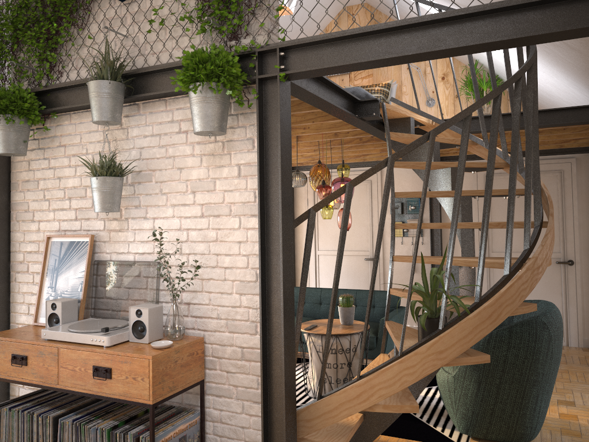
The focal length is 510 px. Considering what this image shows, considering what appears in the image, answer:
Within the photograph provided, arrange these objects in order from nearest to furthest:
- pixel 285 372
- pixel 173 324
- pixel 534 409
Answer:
pixel 285 372 → pixel 173 324 → pixel 534 409

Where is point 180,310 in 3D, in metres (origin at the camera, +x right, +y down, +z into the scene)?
(-0.63, 0.61, 2.79)

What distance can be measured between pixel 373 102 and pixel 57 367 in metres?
2.72

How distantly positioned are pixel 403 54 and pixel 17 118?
2486 mm

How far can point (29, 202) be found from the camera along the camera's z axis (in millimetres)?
3537

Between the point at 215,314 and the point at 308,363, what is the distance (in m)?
3.14

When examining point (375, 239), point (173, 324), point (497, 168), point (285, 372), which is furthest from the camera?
point (375, 239)

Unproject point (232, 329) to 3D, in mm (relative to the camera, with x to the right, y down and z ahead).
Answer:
(-343, 715, 2802)

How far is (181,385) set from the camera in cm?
265

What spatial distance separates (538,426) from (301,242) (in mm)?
4669

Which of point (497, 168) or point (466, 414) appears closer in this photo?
point (466, 414)

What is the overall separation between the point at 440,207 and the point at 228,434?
484cm

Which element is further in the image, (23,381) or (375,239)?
(375,239)

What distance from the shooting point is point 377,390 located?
2.59 meters

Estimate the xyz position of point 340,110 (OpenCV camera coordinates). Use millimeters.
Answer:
(313, -609, 3484)

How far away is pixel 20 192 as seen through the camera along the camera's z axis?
11.7ft

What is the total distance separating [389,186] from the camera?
2.68m

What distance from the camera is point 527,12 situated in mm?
2171

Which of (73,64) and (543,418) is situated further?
(543,418)

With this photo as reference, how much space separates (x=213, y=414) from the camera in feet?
9.31

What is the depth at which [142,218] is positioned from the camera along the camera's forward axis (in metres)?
3.10

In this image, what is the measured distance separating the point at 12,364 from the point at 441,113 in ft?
12.3

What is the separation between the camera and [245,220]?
9.14ft
